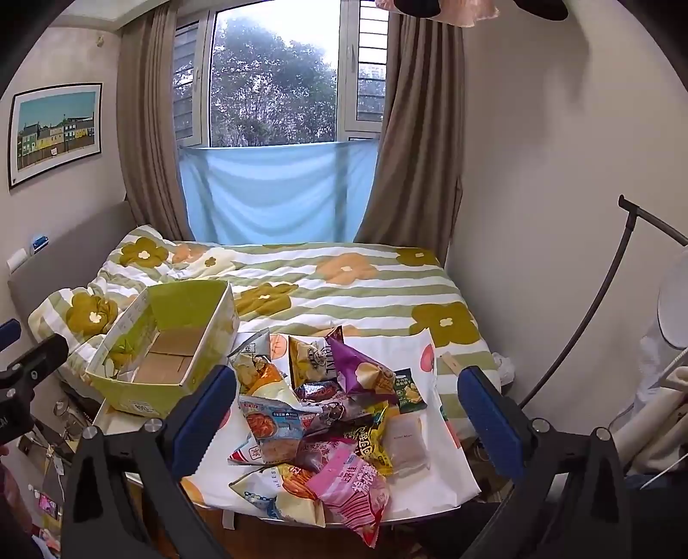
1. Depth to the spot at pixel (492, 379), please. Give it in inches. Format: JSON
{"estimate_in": 26.5}
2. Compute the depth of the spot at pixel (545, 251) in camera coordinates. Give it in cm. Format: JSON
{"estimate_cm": 67.9}
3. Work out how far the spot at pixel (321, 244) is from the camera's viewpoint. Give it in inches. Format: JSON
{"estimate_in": 55.7}
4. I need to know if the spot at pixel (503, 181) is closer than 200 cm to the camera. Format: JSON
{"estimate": true}
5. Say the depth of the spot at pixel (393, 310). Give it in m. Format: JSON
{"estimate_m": 0.990}
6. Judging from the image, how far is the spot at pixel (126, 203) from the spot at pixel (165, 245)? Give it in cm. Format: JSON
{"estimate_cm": 52.5}
